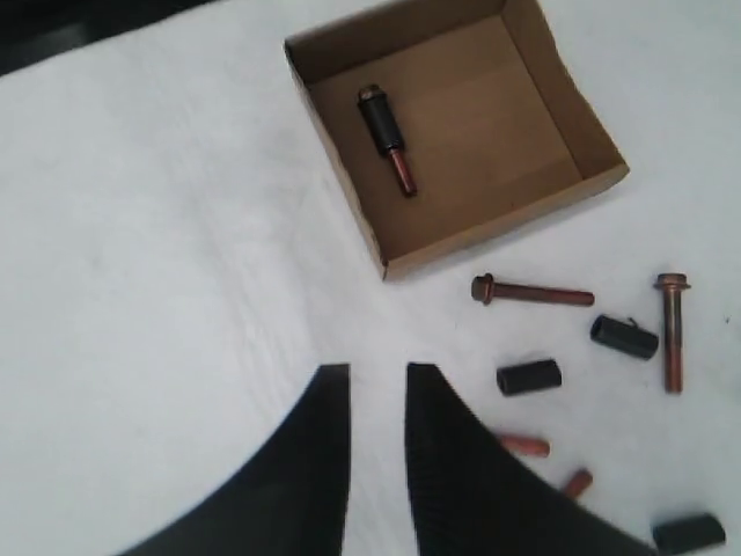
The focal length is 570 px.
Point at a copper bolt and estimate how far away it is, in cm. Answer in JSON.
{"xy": [673, 284], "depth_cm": 35.0}
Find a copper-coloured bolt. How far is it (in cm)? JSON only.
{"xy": [582, 480], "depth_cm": 33.6}
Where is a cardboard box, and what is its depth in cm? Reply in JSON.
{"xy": [507, 145], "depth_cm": 37.5}
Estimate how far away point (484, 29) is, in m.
0.386
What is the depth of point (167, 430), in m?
0.339
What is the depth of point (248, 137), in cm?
37.3
